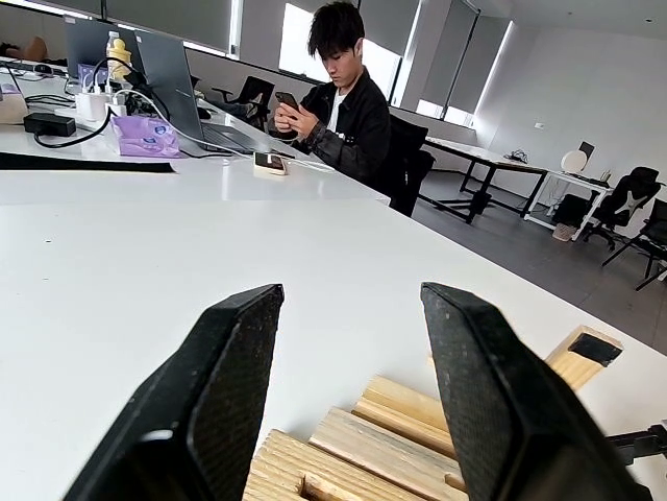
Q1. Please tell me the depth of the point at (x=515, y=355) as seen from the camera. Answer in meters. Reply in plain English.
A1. Relative to the camera, the point at (x=515, y=355) sits at a depth of 0.060 m.

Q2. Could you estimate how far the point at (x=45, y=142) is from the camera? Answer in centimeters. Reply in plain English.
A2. The point at (x=45, y=142) lies at roughly 63.7 cm from the camera.

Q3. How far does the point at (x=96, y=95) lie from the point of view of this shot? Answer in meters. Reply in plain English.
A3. Seen from the camera, the point at (x=96, y=95) lies at a depth of 0.731 m.

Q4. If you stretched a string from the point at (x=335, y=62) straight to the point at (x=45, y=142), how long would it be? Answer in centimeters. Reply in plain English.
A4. The vector from the point at (x=335, y=62) to the point at (x=45, y=142) has a length of 82.7 cm.

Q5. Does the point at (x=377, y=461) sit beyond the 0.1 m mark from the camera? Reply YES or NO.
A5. YES

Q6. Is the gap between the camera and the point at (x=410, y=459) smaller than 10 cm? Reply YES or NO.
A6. NO

